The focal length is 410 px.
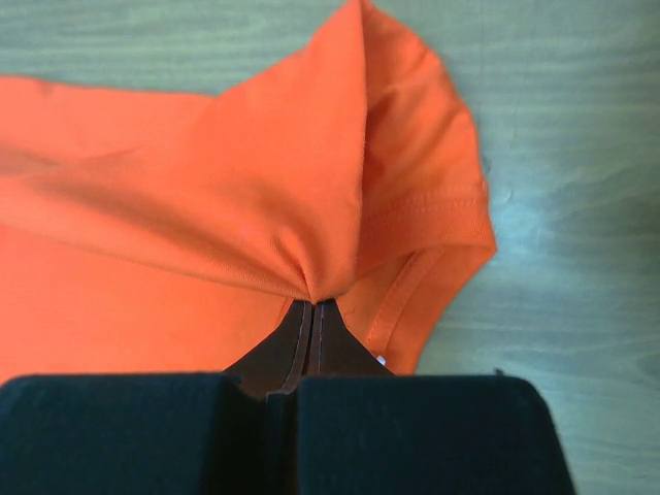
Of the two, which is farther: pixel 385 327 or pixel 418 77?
pixel 385 327

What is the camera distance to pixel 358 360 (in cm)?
8.5

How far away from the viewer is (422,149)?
0.613ft

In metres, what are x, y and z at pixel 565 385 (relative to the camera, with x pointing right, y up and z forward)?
(0.111, -0.064, 0.191)

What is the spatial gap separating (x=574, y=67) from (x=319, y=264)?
5.86 inches

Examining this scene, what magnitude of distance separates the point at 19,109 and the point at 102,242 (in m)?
0.128

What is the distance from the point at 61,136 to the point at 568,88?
0.280 m

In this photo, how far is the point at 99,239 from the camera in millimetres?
199

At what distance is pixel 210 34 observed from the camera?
0.226 m

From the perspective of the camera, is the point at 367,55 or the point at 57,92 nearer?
the point at 367,55

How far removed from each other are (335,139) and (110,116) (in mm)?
154

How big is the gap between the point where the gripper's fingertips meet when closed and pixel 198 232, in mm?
67

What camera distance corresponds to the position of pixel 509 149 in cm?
19.1

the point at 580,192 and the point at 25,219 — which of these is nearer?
the point at 580,192

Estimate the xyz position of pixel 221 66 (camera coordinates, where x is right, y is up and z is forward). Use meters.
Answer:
(-0.063, 0.103, 0.225)

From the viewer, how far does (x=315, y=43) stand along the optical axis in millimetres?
187

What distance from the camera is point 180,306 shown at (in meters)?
0.239

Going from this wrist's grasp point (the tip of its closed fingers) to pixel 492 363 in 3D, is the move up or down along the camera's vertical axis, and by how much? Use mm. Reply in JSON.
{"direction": "down", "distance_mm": 36}

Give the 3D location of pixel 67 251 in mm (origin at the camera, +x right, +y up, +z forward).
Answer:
(-171, -1, 258)

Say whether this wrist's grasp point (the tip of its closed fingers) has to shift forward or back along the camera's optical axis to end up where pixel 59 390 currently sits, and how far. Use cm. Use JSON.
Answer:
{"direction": "back", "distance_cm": 11.6}

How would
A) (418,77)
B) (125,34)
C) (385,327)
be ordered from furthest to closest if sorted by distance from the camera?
(125,34) > (385,327) > (418,77)

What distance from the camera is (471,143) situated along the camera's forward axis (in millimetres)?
184

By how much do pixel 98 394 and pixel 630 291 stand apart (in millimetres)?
215

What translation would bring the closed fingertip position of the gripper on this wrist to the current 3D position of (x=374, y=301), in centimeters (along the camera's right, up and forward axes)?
(2.8, -0.7, 5.9)

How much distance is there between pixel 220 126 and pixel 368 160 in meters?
0.075

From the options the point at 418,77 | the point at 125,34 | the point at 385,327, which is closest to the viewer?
the point at 418,77

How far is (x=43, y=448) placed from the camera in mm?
30
